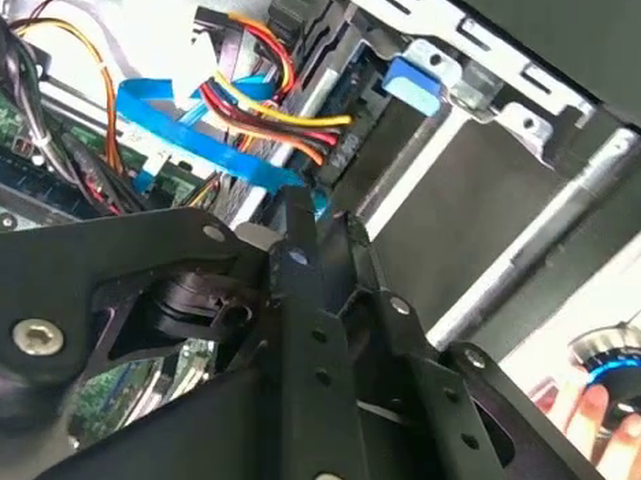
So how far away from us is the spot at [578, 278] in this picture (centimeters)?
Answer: It's about 17.9 cm away.
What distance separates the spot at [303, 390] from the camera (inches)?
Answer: About 3.0 in from the camera.
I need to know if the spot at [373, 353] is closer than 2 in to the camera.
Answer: no
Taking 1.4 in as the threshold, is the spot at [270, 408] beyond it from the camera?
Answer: yes
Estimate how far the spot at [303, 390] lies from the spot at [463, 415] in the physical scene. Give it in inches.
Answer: The distance is about 1.2 in.
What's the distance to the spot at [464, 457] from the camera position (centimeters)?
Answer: Close to 7.9 cm.
